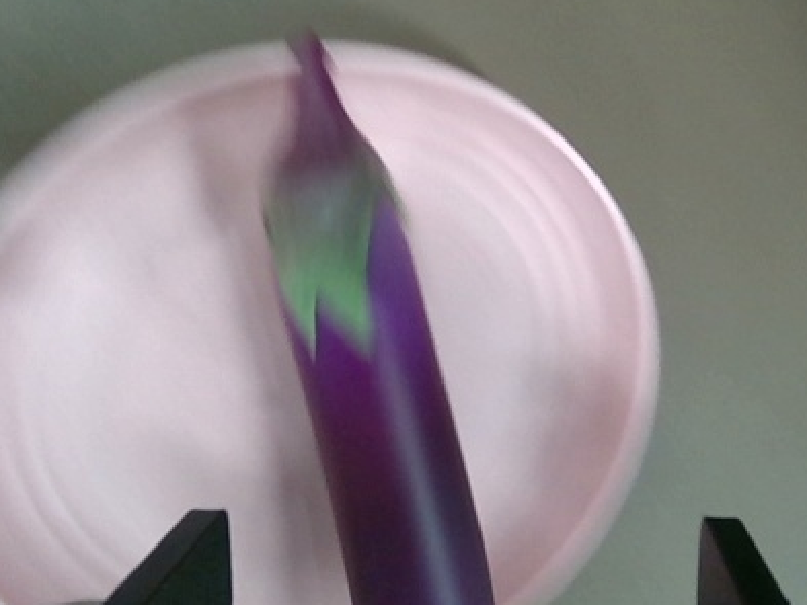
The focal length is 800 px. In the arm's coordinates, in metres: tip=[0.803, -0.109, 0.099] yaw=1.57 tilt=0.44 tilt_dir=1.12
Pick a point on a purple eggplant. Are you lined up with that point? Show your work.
Purple eggplant: at (352, 298)
Going straight down, the gripper lands at: (410, 467)
Gap right in the picture ≈ -0.011 m
Gap up in the picture ≈ 0.045 m
Picture right, in the arm's axes = (cos(yaw), sin(yaw)) = (cos(1.57), sin(1.57)) = (0.001, 1.000)
Picture up, in the arm's axes = (-sin(yaw), cos(yaw)) = (-1.000, 0.001)
Move = gap right × picture right + gap up × picture up = -0.011 × (0.001, 1.000) + 0.045 × (-1.000, 0.001) = (-0.045, -0.011) m
New position = tip + move = (0.803, -0.109) + (-0.045, -0.011) = (0.758, -0.120) m
Distance to move = √((-0.045)² + (-0.011)²) = 0.046 m
Lined up (within 0.02 m)? 0.046 ≥ 0.02, so no
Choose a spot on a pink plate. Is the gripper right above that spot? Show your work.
Pink plate: at (109, 386)
Going straight down, the gripper lands at: (410, 467)
Gap right in the picture ≈ -0.070 m
Gap up in the picture ≈ 0.015 m
Picture right, in the arm's axes = (cos(yaw), sin(yaw)) = (cos(1.57), sin(1.57)) = (0.001, 1.000)
Picture up, in the arm's axes = (-sin(yaw), cos(yaw)) = (-1.000, 0.001)
Move = gap right × picture right + gap up × picture up = -0.070 × (0.001, 1.000) + 0.015 × (-1.000, 0.001) = (-0.015, -0.070) m
New position = tip + move = (0.803, -0.109) + (-0.015, -0.070) = (0.788, -0.179) m
Distance to move = √((-0.015)² + (-0.070)²) = 0.072 m
Lined up (within 0.02 m)? 0.072 ≥ 0.02, so no
